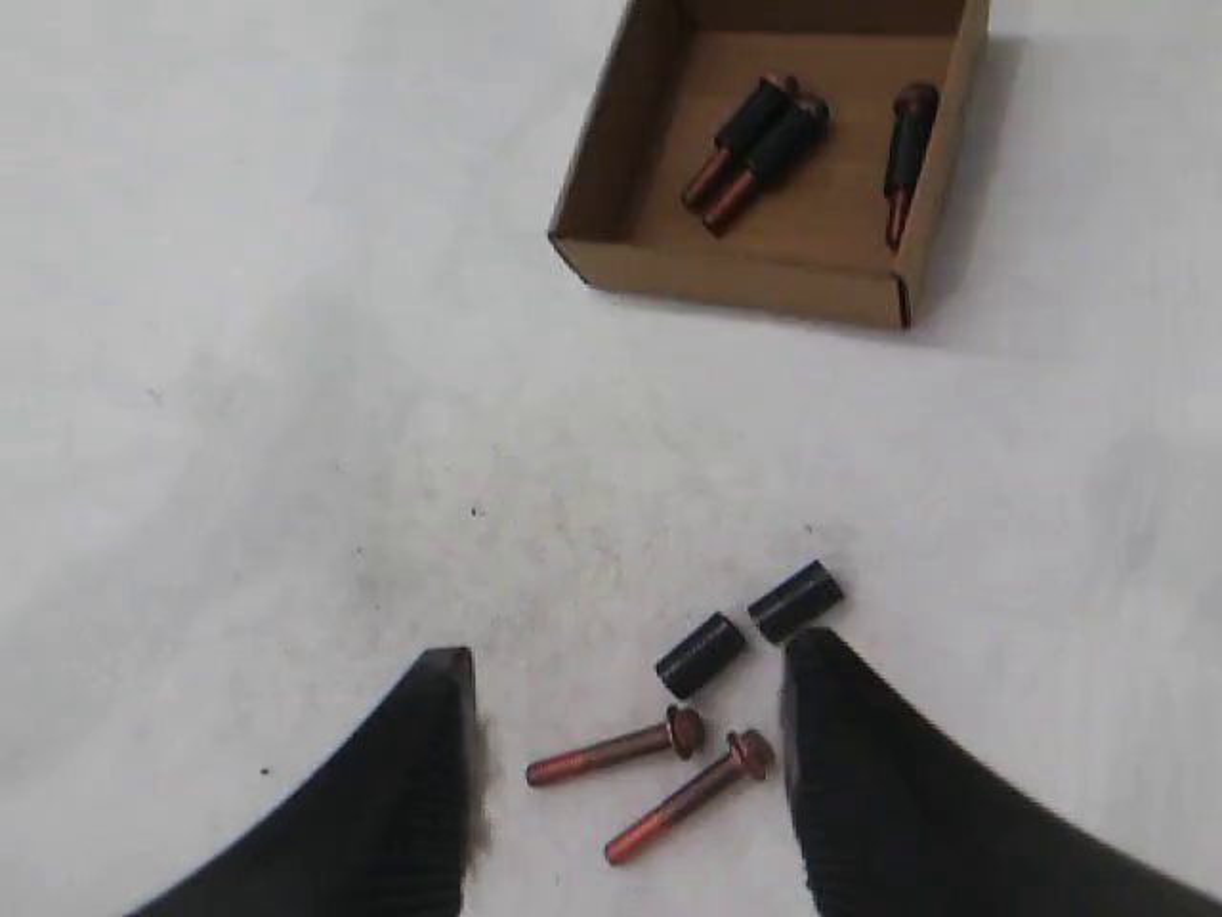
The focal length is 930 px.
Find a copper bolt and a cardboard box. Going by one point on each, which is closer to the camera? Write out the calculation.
Copper bolt: pixel (749, 755), depth ≈ 33.7 cm
Cardboard box: pixel (854, 48), depth ≈ 42.3 cm
Depths: 33.7 < 42.3
Answer: copper bolt
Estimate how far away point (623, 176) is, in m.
0.428
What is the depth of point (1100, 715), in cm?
31.4
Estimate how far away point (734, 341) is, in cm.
39.6
